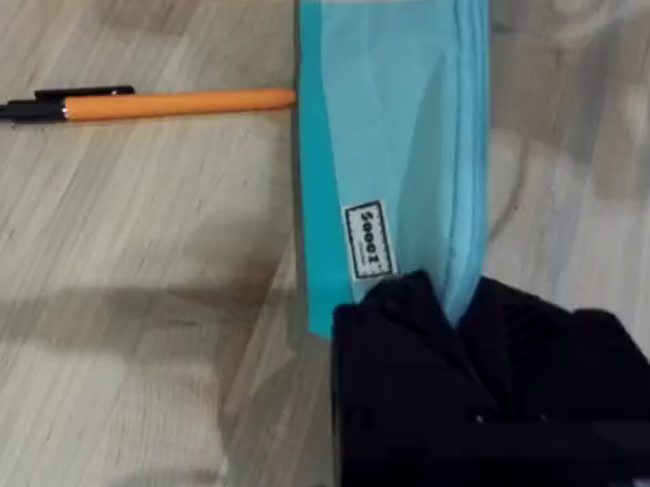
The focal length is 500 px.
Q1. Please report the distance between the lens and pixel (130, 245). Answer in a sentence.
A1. It's 235 millimeters away.

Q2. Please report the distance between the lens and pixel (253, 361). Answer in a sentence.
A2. It's 239 millimeters away.

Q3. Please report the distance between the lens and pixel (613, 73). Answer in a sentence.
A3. It's 333 millimeters away.

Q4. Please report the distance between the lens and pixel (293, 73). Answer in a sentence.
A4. It's 272 millimeters away.

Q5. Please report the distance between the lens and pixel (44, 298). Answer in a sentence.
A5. It's 221 millimeters away.

